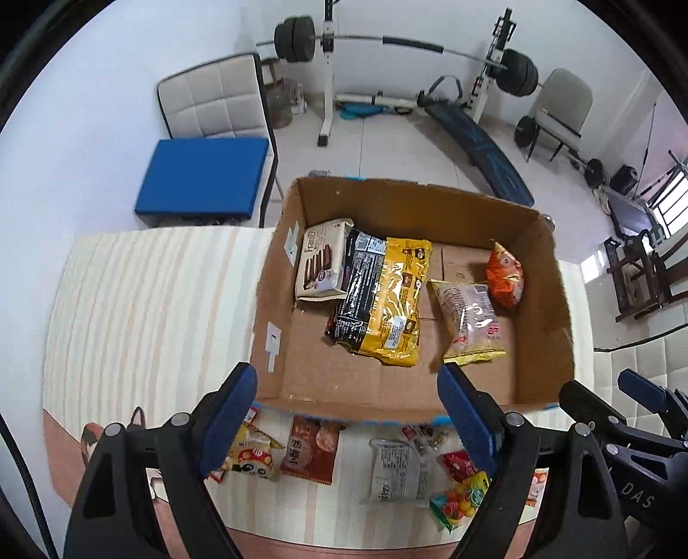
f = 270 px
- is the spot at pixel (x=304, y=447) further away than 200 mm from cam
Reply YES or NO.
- YES.
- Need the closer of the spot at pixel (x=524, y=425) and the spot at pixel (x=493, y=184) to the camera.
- Between the spot at pixel (x=524, y=425) and the spot at pixel (x=493, y=184), the one more in the foreground is the spot at pixel (x=524, y=425).
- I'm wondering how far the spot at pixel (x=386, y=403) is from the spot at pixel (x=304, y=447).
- The estimated distance from the spot at pixel (x=386, y=403) to the spot at pixel (x=304, y=447) is 130 mm.
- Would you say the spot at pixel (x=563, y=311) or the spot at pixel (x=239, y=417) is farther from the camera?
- Of the spot at pixel (x=563, y=311) and the spot at pixel (x=239, y=417), the one farther from the camera is the spot at pixel (x=563, y=311).
